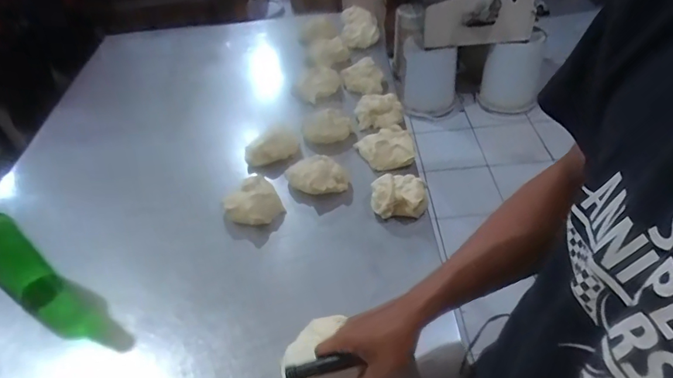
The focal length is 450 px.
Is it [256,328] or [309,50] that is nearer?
[256,328]

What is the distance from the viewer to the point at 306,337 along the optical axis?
0.625m

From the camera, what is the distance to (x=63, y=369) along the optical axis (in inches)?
26.83

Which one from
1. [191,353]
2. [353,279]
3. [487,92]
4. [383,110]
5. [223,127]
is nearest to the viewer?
[191,353]

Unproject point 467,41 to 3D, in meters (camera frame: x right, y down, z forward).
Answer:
(0.694, -0.784, 2.403)

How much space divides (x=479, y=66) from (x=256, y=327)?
93.29 inches

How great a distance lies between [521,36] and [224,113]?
1.558 meters

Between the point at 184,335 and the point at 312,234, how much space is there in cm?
26.5

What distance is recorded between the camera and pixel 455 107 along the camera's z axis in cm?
249.8

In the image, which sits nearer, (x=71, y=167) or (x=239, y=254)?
(x=239, y=254)

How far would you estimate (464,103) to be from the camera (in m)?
2.508

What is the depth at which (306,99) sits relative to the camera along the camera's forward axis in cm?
114.7

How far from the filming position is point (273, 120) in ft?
5.040

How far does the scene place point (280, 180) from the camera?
2.970ft

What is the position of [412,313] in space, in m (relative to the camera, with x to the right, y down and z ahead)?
(0.084, 0.138, 0.500)

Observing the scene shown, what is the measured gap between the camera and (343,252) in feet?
2.517

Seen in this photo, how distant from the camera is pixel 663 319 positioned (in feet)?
0.731

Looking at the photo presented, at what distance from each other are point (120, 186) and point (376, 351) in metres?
0.977

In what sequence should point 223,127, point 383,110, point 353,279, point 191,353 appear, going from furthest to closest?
point 223,127 → point 383,110 → point 353,279 → point 191,353

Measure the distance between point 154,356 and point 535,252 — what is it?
21.65 inches

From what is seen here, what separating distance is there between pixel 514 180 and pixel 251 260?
1734mm

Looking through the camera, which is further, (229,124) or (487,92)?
(487,92)

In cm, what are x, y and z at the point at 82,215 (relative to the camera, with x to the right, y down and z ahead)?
(-69.0, 7.2, 123.0)
